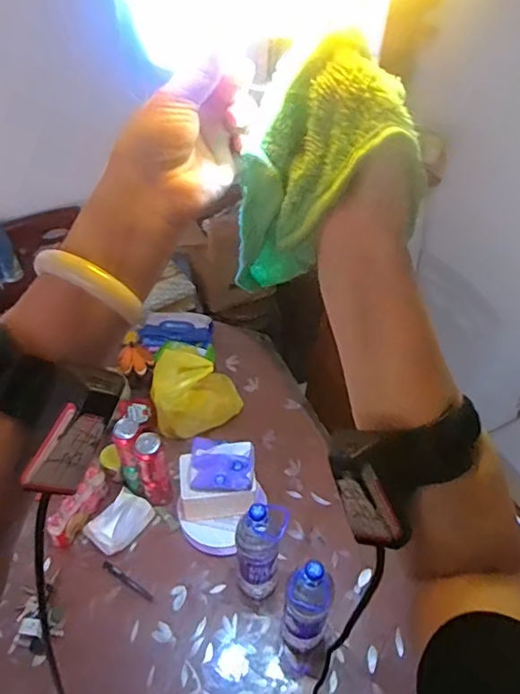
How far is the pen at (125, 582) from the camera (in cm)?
116.6
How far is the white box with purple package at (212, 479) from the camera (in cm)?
121.0
